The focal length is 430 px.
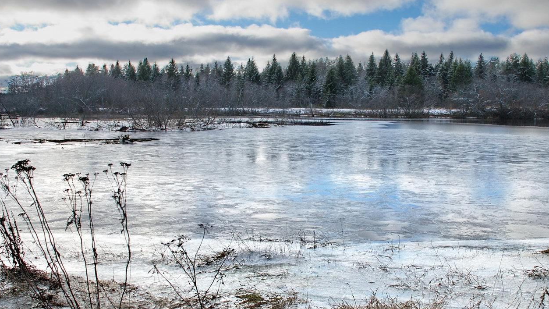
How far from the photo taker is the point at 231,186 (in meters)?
10.7

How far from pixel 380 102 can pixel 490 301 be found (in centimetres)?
7329

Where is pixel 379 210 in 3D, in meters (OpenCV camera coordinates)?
(2.01, 1.07, 8.19)

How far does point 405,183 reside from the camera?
10899 mm

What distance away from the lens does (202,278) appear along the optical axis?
4442 mm

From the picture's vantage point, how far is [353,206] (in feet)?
28.1

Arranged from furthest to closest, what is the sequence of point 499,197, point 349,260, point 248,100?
point 248,100, point 499,197, point 349,260

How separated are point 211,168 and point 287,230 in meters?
7.37

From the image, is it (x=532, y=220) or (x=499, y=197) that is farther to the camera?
(x=499, y=197)

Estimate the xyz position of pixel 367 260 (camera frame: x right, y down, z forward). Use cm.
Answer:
(110, 124, 502)

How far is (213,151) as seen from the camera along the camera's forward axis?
63.6 ft

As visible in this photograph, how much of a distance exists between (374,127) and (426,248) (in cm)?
3538

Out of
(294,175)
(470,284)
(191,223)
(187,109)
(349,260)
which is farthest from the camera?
(187,109)

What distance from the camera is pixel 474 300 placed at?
3.71 metres

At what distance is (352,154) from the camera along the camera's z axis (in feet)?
59.4

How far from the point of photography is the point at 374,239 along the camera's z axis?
6.30 metres

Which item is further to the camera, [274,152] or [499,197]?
[274,152]

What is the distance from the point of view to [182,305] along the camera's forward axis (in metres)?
3.66

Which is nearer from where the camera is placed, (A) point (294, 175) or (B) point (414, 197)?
(B) point (414, 197)

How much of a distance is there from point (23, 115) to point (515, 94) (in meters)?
66.3

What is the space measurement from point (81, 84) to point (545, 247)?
233ft

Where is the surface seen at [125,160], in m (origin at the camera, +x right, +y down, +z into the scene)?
(-5.27, 0.21, 15.84)

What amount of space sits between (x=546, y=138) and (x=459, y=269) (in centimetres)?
2760
